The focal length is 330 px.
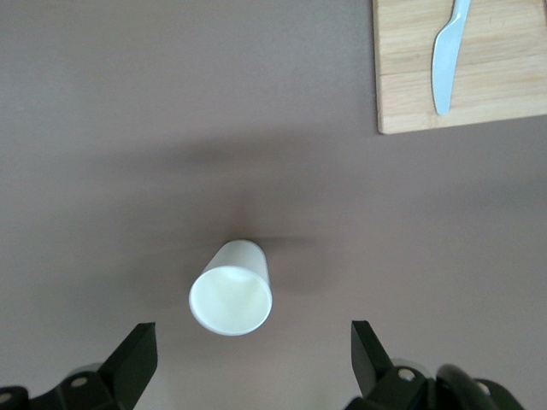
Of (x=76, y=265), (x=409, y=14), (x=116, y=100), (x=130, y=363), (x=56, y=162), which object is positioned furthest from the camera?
(x=76, y=265)

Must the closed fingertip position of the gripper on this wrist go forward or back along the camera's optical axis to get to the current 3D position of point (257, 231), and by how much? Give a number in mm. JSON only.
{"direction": "forward", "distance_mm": 208}

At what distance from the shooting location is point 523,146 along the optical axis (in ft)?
1.095

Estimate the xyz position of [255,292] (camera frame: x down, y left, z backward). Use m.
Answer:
(0.090, 0.021, -0.345)

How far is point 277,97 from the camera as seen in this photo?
12.82 inches

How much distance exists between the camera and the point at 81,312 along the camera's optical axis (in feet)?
1.356

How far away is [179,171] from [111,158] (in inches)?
2.90

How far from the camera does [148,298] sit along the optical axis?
404 mm

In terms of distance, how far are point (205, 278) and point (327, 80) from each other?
22.5 centimetres

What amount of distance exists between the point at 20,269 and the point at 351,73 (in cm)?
44.1

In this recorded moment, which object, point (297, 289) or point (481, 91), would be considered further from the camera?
point (297, 289)

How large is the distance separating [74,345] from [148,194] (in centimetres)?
24.2

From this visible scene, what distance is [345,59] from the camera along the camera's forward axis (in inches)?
12.32

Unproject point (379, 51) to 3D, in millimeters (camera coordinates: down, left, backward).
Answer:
(-141, -94, -299)

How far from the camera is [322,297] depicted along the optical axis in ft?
1.305

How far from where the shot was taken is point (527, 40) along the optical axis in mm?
295

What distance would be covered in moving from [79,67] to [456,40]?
1.168 ft

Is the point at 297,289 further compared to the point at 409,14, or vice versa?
the point at 297,289

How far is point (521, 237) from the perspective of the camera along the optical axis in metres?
0.366

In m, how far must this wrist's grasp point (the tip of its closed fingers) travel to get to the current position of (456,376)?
0.092

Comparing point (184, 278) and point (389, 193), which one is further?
point (184, 278)

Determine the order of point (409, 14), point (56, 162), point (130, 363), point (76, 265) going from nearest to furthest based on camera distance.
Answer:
1. point (130, 363)
2. point (409, 14)
3. point (56, 162)
4. point (76, 265)

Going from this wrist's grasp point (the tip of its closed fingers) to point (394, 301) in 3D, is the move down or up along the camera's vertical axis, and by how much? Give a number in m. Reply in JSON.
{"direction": "down", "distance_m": 0.054}

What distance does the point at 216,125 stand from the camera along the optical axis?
0.336 m

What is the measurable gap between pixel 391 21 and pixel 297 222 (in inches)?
8.38

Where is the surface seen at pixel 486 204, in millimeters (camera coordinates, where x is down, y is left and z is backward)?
(-2, -229, -355)

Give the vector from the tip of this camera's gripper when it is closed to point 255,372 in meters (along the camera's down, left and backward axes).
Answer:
(0.162, 0.015, -0.273)
